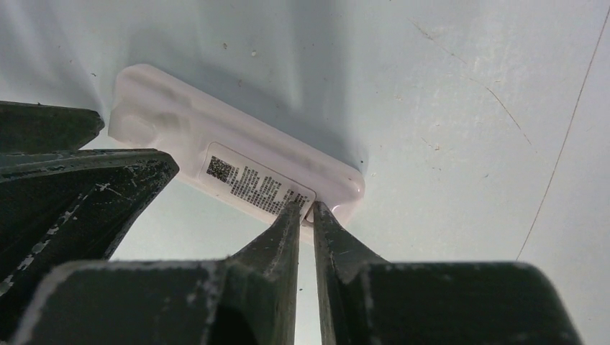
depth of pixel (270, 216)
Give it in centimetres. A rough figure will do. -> 15 cm
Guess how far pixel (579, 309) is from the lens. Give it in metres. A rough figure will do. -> 0.17 m
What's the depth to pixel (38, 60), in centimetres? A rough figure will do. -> 17 cm
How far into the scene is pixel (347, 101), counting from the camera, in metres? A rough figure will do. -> 0.15 m
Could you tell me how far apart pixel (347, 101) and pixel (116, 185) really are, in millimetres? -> 103 mm
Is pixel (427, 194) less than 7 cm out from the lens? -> no
